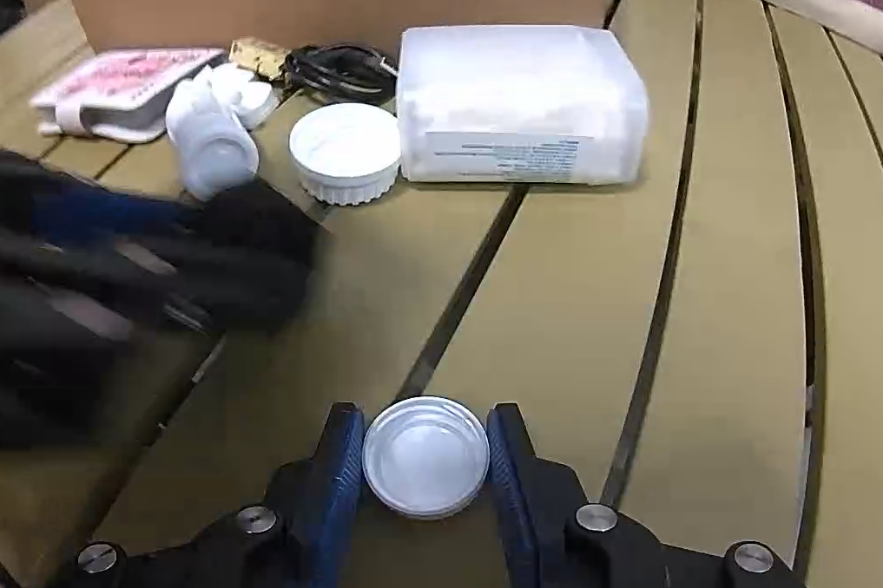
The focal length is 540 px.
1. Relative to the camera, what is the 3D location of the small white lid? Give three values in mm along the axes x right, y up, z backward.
(0, -42, -122)
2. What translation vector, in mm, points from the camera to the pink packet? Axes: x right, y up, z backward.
(-152, 99, -224)
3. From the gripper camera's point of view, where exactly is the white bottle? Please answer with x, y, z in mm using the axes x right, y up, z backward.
(-71, 49, -166)
